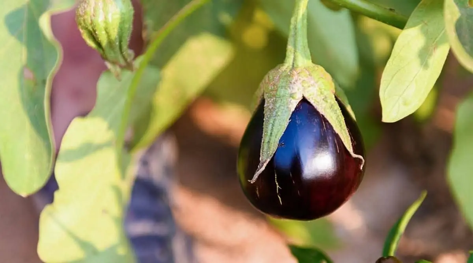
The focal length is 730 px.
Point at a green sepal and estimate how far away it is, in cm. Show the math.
Location: (277, 110)
Edge pixels: (253, 182), (286, 66)
Span in the image = sqrt((286 - 253)^2 + (182 - 66)^2) = 121 px
Physical span: about 6.1 cm
Depth = focal length * physical span / span in the image = 730 * 6.1 / 121 = 36.8 cm
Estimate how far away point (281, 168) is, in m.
0.36
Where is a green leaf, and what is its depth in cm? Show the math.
Location: (182, 83)
Edge pixels: (132, 146), (218, 37)
Span in the image = sqrt((218 - 132)^2 + (146 - 37)^2) = 139 px
Physical span: about 10.1 cm
Depth = focal length * physical span / span in the image = 730 * 10.1 / 139 = 53.0 cm
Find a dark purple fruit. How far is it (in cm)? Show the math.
Location: (302, 165)
Edge pixels: (239, 180), (363, 150)
Span in the image = sqrt((363 - 239)^2 + (180 - 150)^2) = 128 px
Physical span: about 6.3 cm
Depth = focal length * physical span / span in the image = 730 * 6.3 / 128 = 35.9 cm
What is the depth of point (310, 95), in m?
0.37
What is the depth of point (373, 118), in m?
0.69
